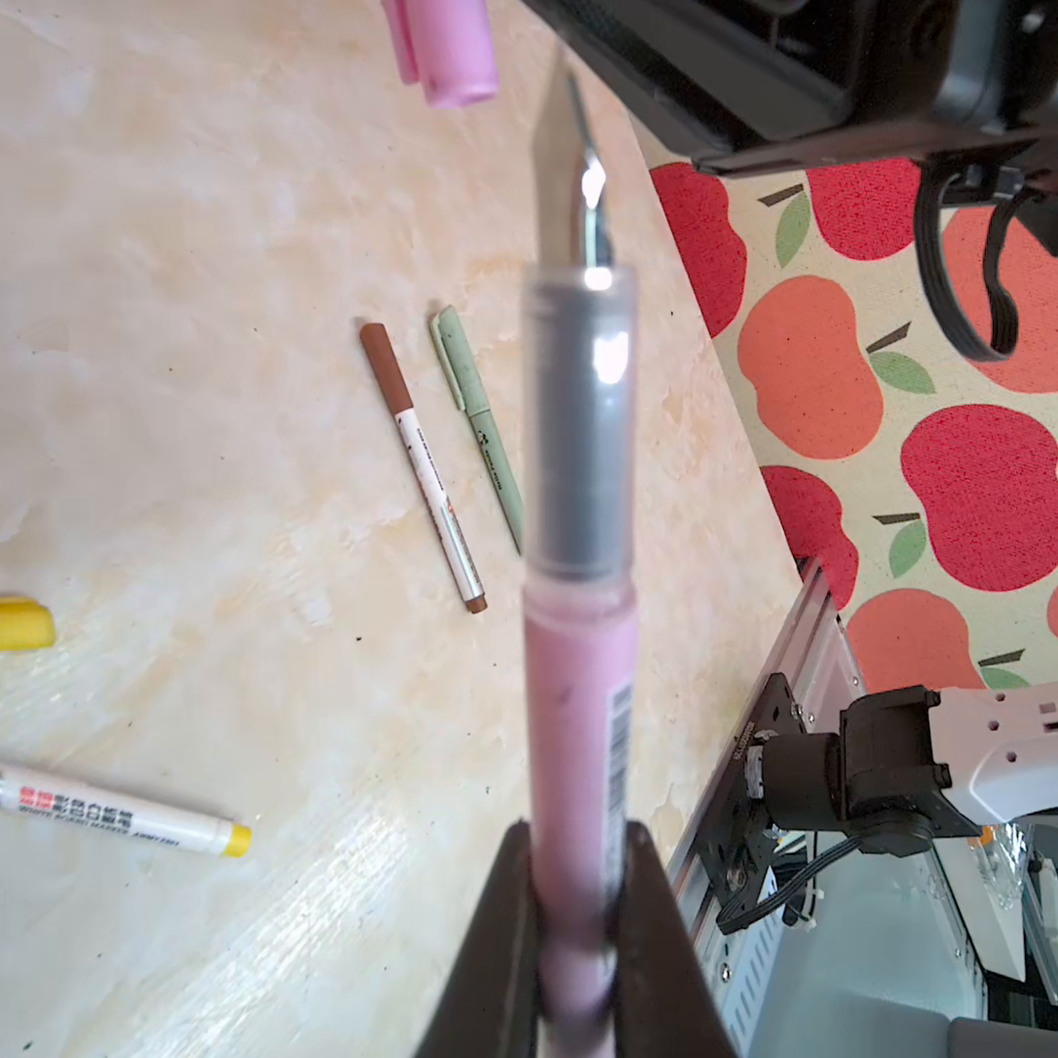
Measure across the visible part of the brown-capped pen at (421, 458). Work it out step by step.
True span ≈ 14.4 cm
Endpoints: (368, 323), (481, 611)
Span in the image = √((481 − 368)² + (611 − 323)²) = 309 px
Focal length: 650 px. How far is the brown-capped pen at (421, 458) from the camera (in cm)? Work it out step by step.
Distance = focal length × true span ÷ span in the image = 650 × 14.4 ÷ 309 = 30.3 cm
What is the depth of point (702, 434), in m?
0.60
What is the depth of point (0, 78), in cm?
22.6
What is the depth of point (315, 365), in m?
0.30
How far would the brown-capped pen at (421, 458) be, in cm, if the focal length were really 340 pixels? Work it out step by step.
Distance = focal length × true span ÷ span in the image = 340 × 14.4 ÷ 309 = 15.8 cm
